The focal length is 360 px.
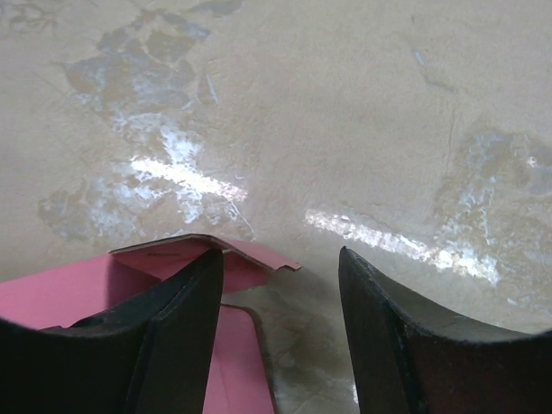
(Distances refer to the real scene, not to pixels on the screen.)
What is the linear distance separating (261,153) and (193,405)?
0.126 metres

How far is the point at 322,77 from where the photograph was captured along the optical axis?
0.194m

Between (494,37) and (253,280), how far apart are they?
0.590ft

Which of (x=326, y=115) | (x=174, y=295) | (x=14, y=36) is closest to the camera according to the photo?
(x=174, y=295)

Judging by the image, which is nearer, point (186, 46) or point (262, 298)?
point (262, 298)

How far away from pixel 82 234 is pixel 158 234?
4.5cm

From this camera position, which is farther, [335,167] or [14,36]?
[14,36]

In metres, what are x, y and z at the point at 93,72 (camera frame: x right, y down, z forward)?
(-0.110, -0.081, 0.214)

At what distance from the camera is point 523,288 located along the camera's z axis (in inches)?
6.38

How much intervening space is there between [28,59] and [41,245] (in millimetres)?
118

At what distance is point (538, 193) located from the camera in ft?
0.552

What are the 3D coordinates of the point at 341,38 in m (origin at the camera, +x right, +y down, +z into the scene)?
(0.036, -0.093, 0.197)

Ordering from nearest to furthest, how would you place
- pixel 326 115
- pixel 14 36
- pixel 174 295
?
pixel 174 295 < pixel 326 115 < pixel 14 36

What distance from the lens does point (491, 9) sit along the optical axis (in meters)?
0.188

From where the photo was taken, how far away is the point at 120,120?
20.6 cm

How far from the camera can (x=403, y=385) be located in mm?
68

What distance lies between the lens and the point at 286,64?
19.8 centimetres

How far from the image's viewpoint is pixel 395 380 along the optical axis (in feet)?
0.239

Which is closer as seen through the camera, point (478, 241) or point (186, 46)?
point (478, 241)

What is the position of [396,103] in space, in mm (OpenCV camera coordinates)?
(63, -55, 186)

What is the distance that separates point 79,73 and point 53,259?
111mm

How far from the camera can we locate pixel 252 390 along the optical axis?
6.63 inches

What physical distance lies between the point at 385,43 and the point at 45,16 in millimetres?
210
